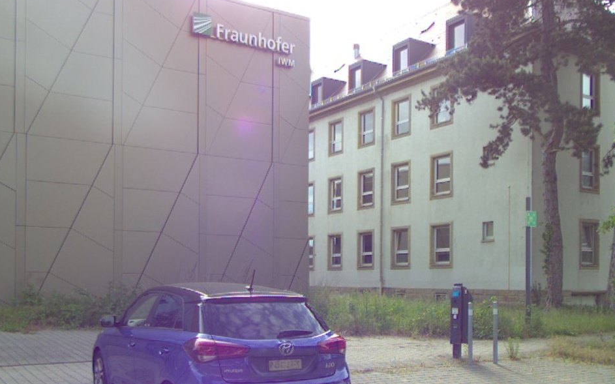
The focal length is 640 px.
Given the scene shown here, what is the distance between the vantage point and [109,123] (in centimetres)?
1876

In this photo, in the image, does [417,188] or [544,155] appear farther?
[417,188]

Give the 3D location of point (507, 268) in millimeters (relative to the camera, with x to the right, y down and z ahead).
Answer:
(8978, 3399, 29776)

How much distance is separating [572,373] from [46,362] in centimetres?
841

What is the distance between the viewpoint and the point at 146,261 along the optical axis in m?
18.9

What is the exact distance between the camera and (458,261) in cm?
3212

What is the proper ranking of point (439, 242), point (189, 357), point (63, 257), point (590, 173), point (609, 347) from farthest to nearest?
point (439, 242), point (590, 173), point (63, 257), point (609, 347), point (189, 357)

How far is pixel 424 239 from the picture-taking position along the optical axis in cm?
3416

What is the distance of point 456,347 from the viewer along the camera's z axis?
516 inches

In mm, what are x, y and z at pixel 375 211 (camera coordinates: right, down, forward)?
(3842, 1144, 37430)

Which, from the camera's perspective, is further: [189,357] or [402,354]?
[402,354]

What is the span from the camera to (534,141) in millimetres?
29822

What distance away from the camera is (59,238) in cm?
1745

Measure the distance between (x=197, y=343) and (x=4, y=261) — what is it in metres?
13.4

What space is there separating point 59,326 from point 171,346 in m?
9.93

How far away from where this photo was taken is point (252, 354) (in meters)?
5.40

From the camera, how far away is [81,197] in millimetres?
17984

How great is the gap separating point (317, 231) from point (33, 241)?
1031 inches

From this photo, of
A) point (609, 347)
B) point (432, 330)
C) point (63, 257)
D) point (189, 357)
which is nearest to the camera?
point (189, 357)

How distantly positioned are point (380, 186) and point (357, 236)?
3.37 meters

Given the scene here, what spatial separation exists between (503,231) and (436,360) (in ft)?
65.4

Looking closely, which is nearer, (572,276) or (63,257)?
(63,257)

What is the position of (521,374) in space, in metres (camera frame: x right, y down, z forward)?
(3.37, 2.77, 10.20)
